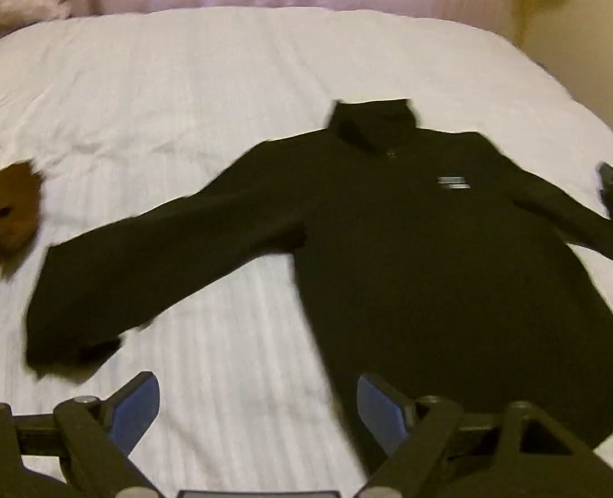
From the camera, how far is the surface at <530, 19>? Reply in plain English. About 197.0 cm.
Find which of the surface at <525, 87> and the surface at <13, 53> lies farther from the camera. Reply in plain English. The farther one is the surface at <525, 87>.
Depth estimate for the surface at <198, 355>, please. Reply in plain English. Looks like 40.2 cm.
The surface at <514, 364> and the surface at <379, 173>: how much farther off is the second one? Reply in plain English. 19.9 cm more distance.
Looking at this photo, what's the depth of the surface at <459, 381>? Reply in plain English. About 43.0 cm from the camera.
